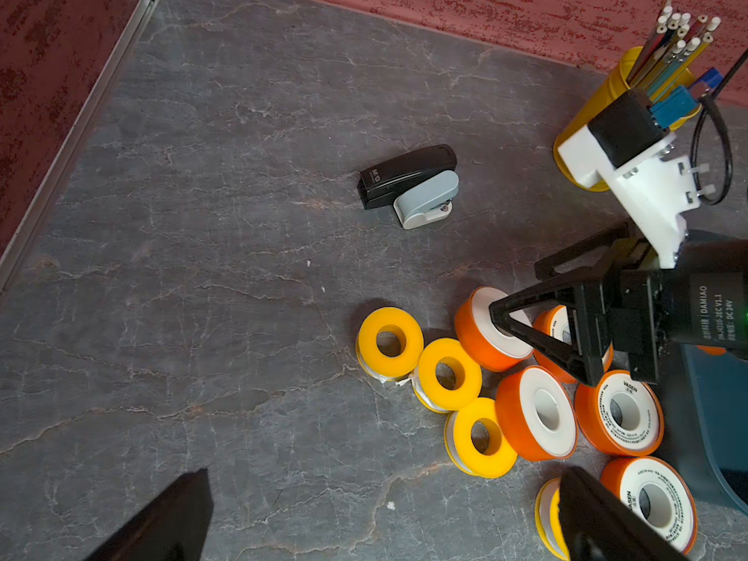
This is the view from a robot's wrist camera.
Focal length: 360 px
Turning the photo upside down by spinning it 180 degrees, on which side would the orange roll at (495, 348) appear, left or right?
Left
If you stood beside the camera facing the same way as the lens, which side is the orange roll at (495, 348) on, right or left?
Right
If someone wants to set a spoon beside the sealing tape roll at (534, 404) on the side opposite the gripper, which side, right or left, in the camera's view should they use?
Right
